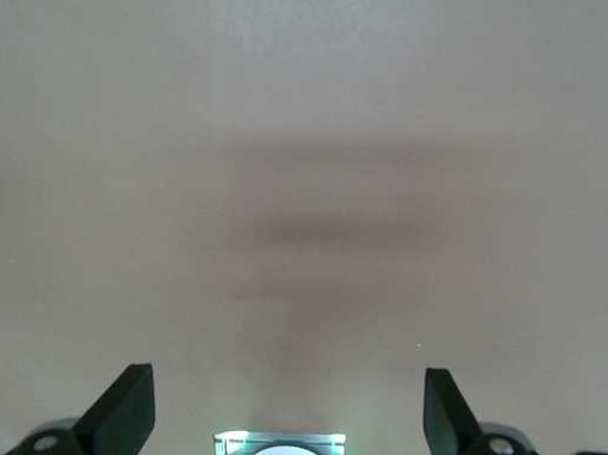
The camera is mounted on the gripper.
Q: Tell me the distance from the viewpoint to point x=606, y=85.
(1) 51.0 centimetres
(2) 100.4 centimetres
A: 1
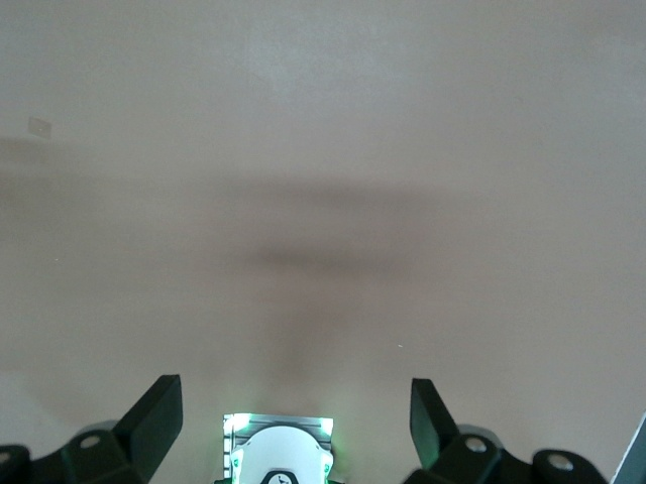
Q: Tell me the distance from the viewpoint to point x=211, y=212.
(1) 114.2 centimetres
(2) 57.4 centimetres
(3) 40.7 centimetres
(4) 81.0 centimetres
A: 2
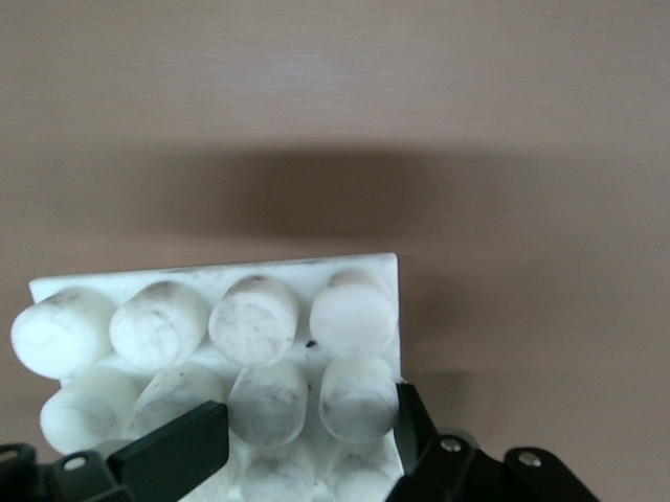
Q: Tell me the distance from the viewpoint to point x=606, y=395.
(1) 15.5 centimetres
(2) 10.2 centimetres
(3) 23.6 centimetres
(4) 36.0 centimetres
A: 1
